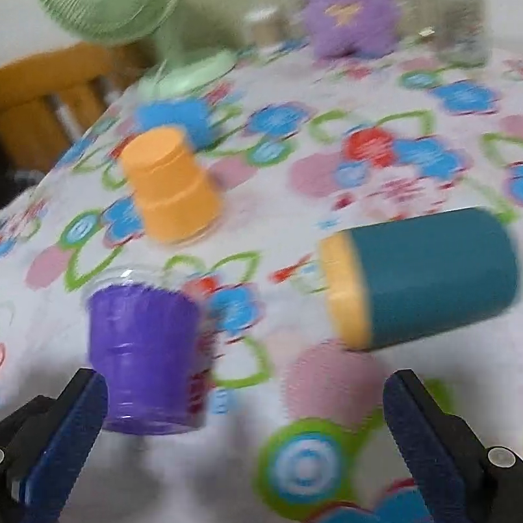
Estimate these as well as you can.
Q1. If the orange cup located at (173, 193) were slid sideways to the farther side edge of the photo, which edge would it reach, left or right?
A1. right

Q2. If a spotlight crossed the photo starting at the right edge, would it light the orange cup located at (173, 193) after or before lighting the centre?
A2. after

